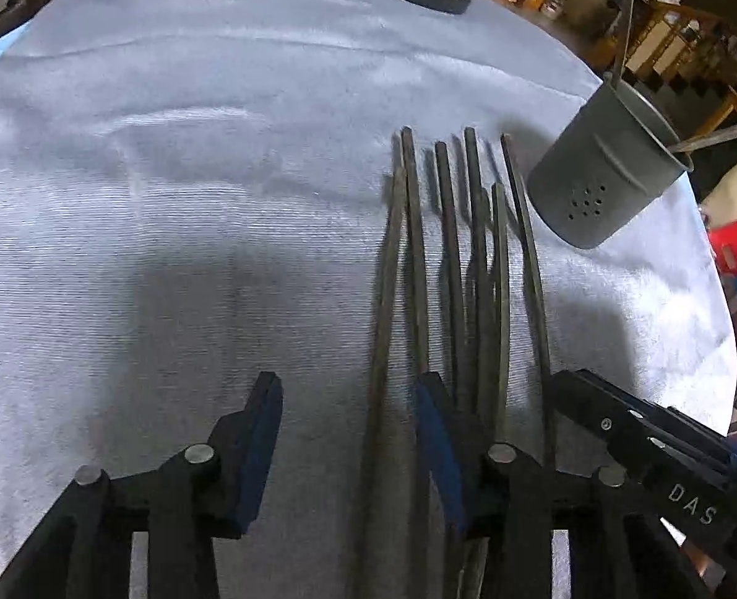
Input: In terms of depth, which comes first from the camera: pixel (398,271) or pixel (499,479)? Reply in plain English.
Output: The nearer one is pixel (499,479).
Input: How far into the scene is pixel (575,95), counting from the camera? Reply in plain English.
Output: Its depth is about 38 centimetres.
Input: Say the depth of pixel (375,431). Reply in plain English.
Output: Roughly 15 centimetres.
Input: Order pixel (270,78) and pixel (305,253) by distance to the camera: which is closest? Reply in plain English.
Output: Pixel (305,253) is nearer.
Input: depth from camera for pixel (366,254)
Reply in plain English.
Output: Roughly 18 centimetres.
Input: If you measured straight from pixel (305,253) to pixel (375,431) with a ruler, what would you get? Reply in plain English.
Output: Looks like 8 centimetres.
